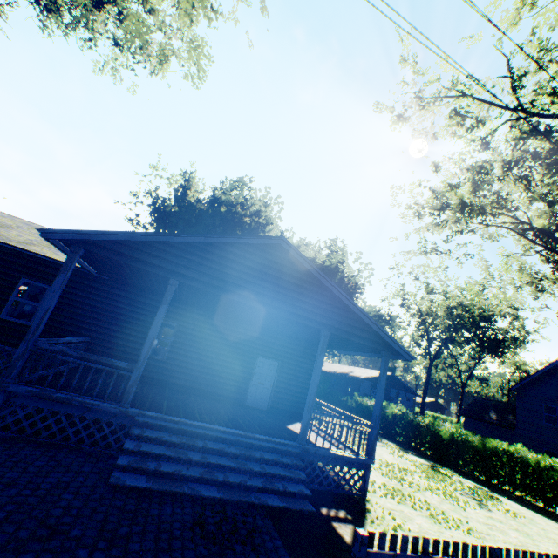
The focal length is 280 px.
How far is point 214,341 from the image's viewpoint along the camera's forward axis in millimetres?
12688

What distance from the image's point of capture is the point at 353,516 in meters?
7.10

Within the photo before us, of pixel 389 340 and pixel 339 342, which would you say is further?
pixel 339 342

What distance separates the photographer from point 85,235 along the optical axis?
6.83m

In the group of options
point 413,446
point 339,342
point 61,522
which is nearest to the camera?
point 61,522

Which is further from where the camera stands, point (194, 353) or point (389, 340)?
point (194, 353)

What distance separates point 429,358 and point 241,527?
162 ft

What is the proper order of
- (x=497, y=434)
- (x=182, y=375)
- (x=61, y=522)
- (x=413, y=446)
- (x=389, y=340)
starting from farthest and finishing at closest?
(x=497, y=434)
(x=413, y=446)
(x=182, y=375)
(x=389, y=340)
(x=61, y=522)

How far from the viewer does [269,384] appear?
43.2 ft

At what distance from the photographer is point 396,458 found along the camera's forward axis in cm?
1568

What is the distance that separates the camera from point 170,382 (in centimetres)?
1177

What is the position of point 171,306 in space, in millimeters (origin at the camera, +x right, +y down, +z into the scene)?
(-4767, 1216, 12352)

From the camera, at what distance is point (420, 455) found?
1875cm

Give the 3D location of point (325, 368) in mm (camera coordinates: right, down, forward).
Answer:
(8877, 17007, 53094)

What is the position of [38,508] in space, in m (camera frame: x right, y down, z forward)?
(-3.72, 3.56, 4.32)

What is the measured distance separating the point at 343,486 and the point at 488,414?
29.0 meters

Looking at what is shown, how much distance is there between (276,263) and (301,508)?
6.34 meters

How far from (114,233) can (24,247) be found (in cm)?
584

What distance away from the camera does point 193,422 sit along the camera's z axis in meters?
7.32

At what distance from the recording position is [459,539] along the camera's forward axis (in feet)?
24.8

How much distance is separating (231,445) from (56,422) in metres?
4.83

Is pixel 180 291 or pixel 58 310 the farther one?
pixel 58 310

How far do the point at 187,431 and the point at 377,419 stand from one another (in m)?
5.98
